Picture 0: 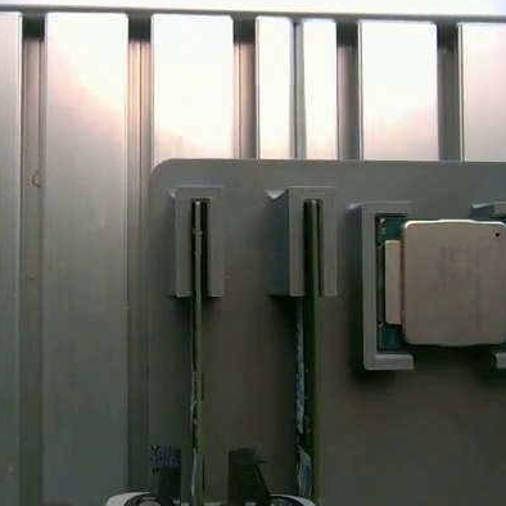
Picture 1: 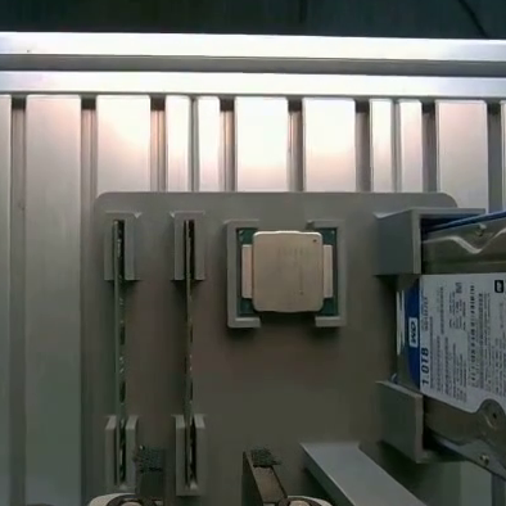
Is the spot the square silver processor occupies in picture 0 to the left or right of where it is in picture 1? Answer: right
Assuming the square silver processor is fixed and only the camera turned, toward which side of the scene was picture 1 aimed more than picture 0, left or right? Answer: right
